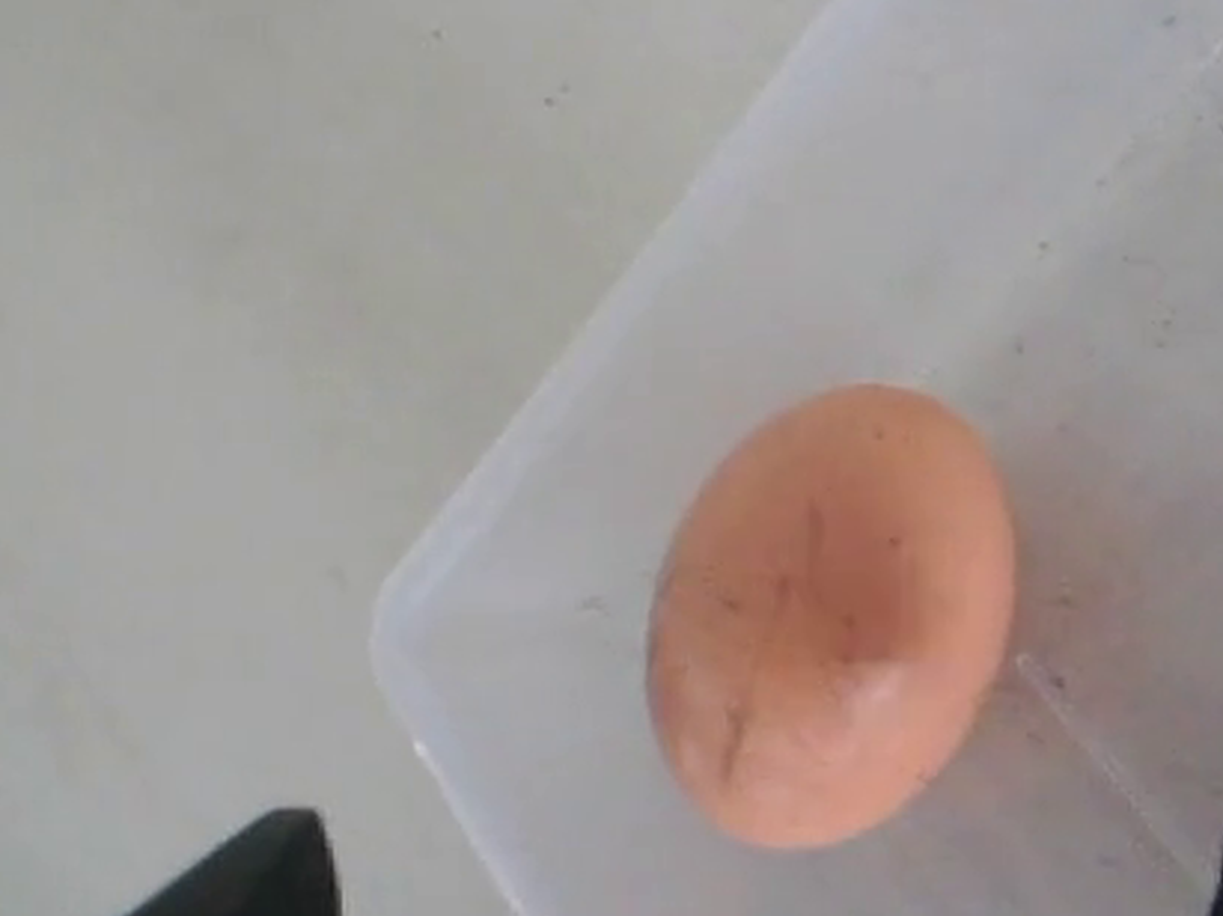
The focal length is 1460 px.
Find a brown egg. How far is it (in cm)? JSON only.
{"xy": [831, 614], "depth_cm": 15.7}
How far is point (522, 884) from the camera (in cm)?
24.3
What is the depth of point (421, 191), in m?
0.267
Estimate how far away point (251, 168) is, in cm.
29.4
